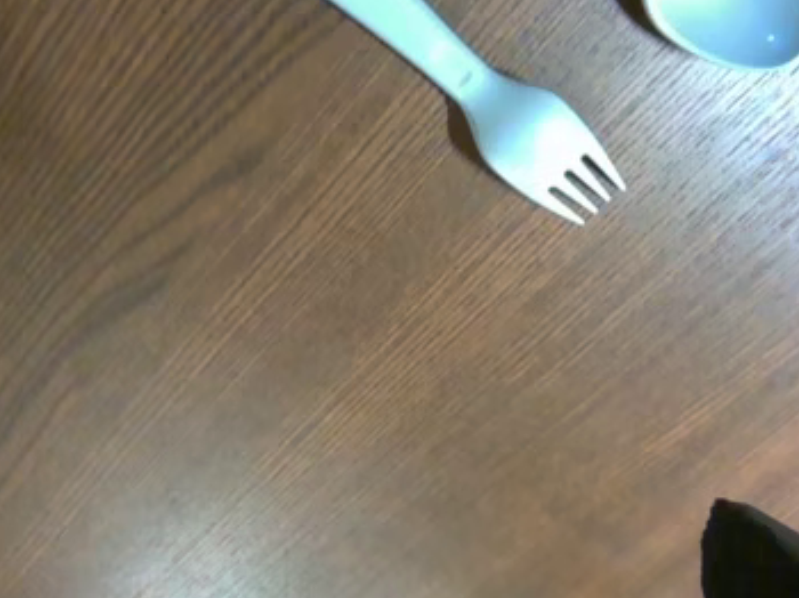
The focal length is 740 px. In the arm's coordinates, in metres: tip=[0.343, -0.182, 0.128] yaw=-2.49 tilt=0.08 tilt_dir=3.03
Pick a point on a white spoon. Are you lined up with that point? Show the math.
White spoon: at (729, 1)
Spot straight below the gripper: (284, 178)
Error right in the image ≈ 0.113 m
Error up in the image ≈ 0.049 m
Image right, in the arm's axes = (cos(yaw), sin(yaw)) = (cos(-2.49), sin(-2.49)) = (-0.795, -0.606)
Image up, in the arm's axes = (-sin(yaw), cos(yaw)) = (0.606, -0.795)
Move = error right * image right + error up * image up = 0.113 * (-0.795, -0.606) + 0.049 * (0.606, -0.795) = (-0.060, -0.107) m
Goal = tip + move = (0.343, -0.182) + (-0.060, -0.107) = (0.283, -0.289) m
Distance to move = sqrt((-0.060)^2 + (-0.107)^2) = 0.123 m
Lined up (within 0.02 m)? 0.123 >= 0.02, so no
